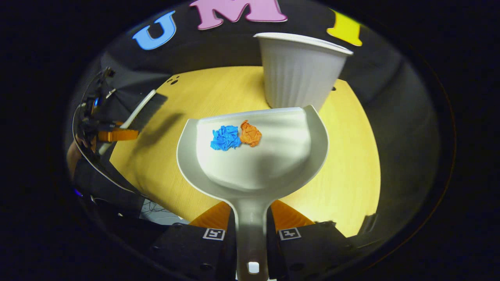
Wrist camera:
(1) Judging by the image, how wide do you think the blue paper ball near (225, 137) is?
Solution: around 4.1 centimetres
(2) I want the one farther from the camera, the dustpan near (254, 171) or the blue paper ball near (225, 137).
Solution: the blue paper ball
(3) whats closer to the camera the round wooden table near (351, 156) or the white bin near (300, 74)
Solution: the white bin
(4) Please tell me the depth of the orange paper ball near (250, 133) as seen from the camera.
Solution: around 17.4 centimetres
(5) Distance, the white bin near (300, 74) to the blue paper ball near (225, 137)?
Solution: around 15.1 centimetres
